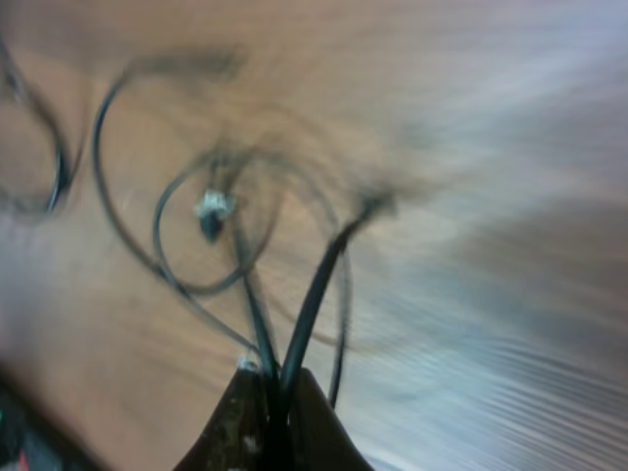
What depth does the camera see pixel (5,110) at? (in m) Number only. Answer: 0.362
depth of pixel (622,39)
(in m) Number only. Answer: 0.153
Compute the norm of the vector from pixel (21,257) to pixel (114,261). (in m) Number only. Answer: 0.154
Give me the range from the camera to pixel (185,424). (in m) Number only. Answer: 0.326
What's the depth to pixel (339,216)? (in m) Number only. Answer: 0.221
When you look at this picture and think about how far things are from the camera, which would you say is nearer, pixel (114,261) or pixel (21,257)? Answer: pixel (114,261)
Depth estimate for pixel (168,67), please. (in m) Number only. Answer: 0.257
